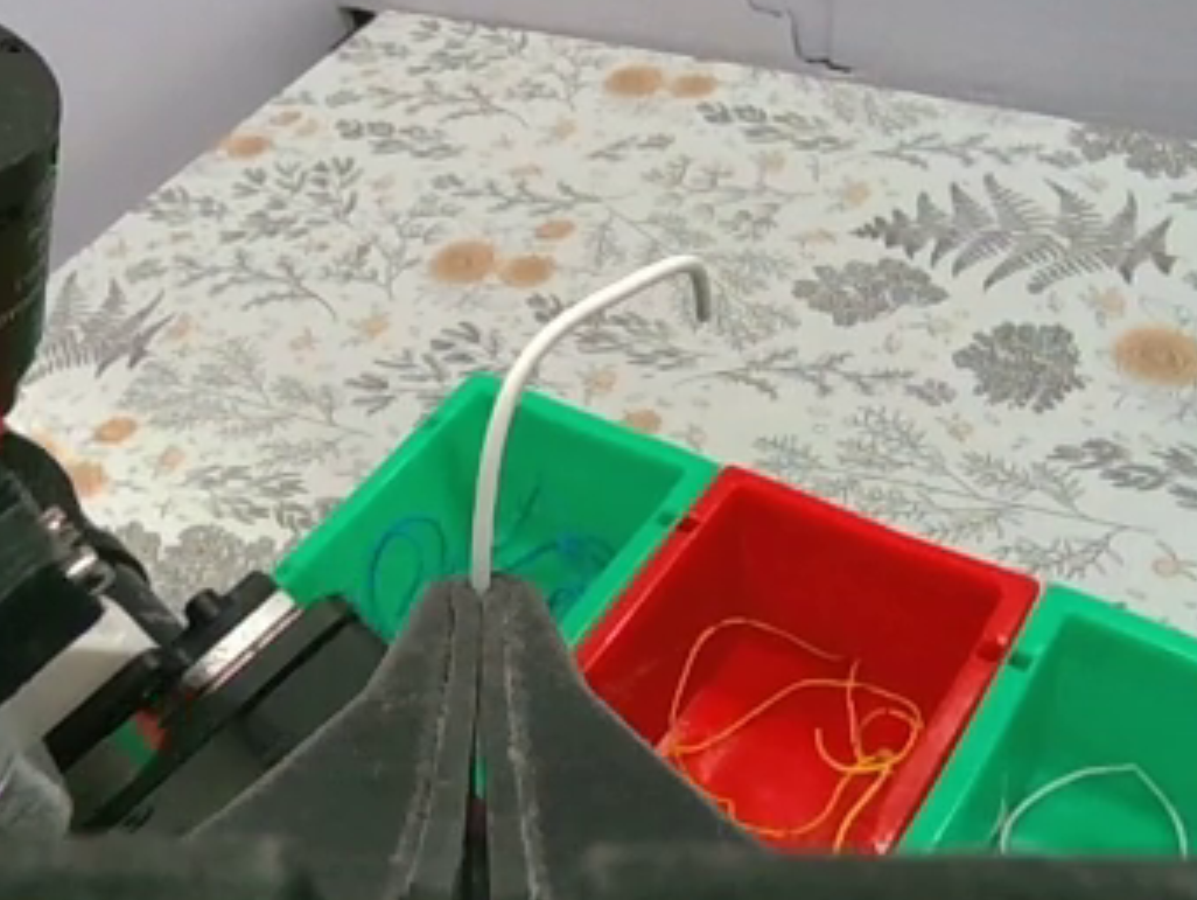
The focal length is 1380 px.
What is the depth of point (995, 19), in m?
0.755
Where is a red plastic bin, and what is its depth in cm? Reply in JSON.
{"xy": [778, 593], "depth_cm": 50.7}
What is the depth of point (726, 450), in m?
0.626
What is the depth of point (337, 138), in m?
0.897
